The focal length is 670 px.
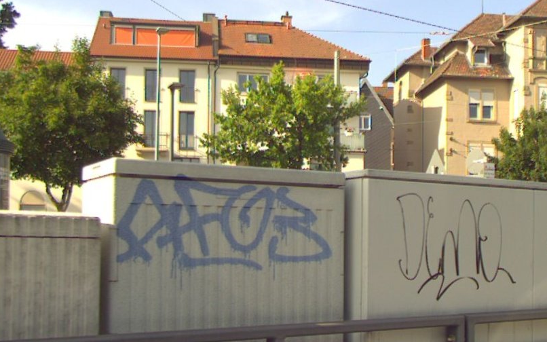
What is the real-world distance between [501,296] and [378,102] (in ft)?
230

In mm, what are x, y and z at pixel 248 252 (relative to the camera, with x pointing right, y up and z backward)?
(-72, -228, -1939)

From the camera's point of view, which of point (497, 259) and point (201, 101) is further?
point (201, 101)

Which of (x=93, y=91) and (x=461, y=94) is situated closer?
(x=93, y=91)

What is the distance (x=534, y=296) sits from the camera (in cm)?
246

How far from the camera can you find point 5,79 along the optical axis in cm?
3384

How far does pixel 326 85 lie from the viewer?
3236cm

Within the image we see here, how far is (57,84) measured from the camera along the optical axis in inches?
1231

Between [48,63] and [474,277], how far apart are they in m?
33.2

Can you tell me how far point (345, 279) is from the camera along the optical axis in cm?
210

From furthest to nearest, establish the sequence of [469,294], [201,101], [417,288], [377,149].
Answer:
[377,149]
[201,101]
[469,294]
[417,288]

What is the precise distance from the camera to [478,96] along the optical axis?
46257 millimetres

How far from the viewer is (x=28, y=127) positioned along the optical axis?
30517mm

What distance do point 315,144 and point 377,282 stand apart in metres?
32.2

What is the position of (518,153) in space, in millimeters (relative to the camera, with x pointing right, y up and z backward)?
(13187, 881, -36070)

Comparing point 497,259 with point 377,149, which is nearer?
point 497,259

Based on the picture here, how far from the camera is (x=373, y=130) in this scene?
7122cm

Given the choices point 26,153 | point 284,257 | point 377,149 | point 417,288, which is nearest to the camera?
point 284,257

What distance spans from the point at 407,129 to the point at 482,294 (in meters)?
49.3

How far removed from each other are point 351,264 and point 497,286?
63 centimetres

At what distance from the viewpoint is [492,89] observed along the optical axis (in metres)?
46.3

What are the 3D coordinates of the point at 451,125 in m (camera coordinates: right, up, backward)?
(12.17, 2.94, -45.80)

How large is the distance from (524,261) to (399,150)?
1975 inches
